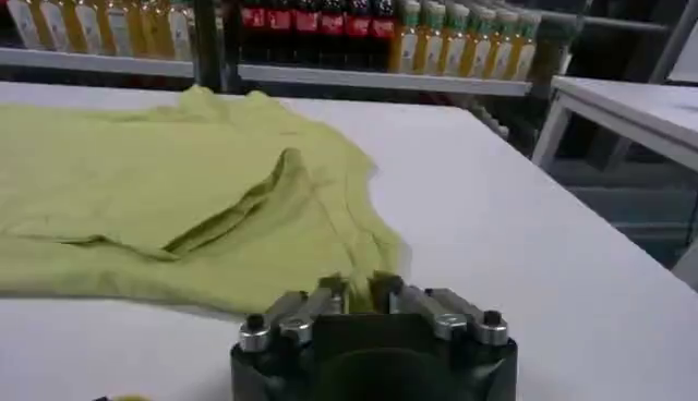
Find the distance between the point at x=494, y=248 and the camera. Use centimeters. 28.8 cm
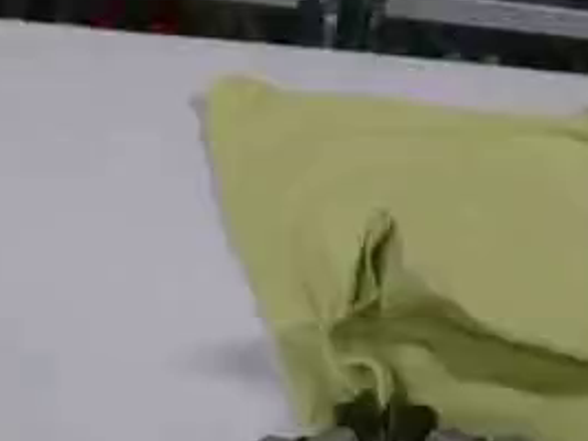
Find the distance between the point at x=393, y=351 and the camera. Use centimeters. 25.4 cm
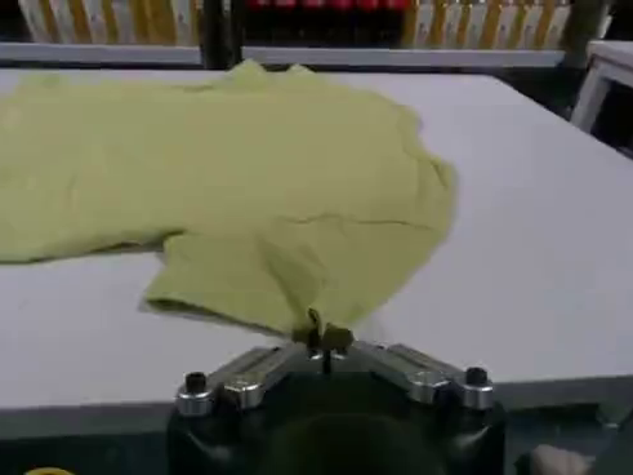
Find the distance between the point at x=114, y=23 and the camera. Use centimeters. 107.8 cm
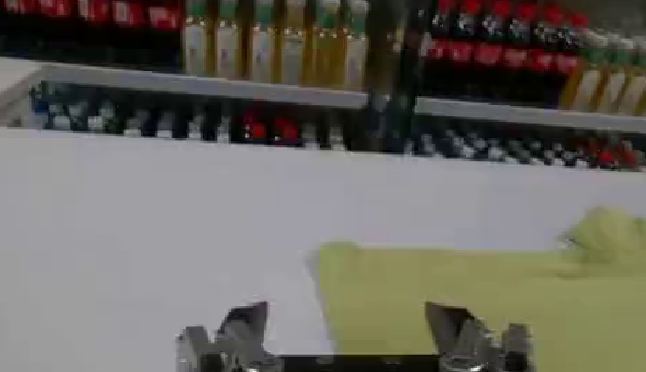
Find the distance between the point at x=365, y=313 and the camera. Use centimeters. 35.0 cm
